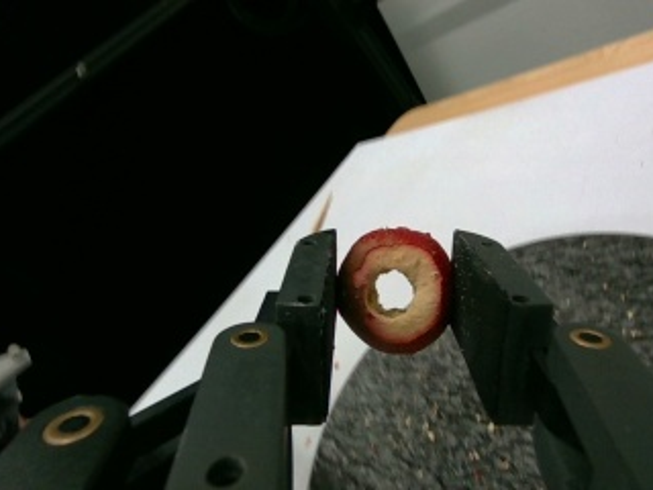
Which is at a greater distance from the camera, the spot at (435, 327) or the spot at (311, 301)?
The spot at (435, 327)
Range to the spot at (596, 199)?
Roughly 25 centimetres
Tell me the depth offset from the spot at (417, 299) to the spot at (617, 268).
Roughly 9 centimetres
Which is further into the scene, the spot at (611, 350) or the spot at (282, 23)?
The spot at (282, 23)
The spot at (311, 301) is how far from the spot at (435, 327)?
Roughly 4 centimetres
